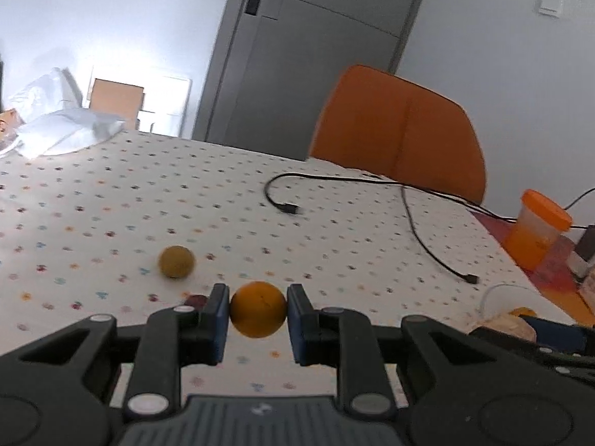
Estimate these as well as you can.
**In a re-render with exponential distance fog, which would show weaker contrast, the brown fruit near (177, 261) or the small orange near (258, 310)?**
The brown fruit.

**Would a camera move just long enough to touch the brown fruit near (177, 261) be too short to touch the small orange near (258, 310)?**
No.

